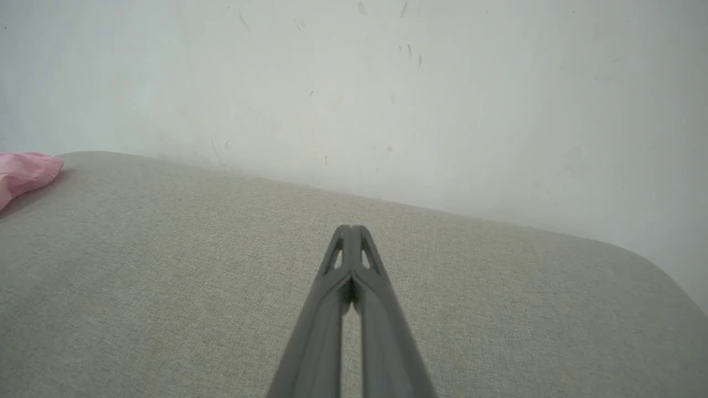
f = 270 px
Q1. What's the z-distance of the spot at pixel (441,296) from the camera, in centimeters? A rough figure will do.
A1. That's 28 cm.

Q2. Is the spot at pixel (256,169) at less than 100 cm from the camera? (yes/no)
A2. yes

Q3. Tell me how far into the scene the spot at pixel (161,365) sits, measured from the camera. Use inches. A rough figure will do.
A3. The spot at pixel (161,365) sits about 8 in away.

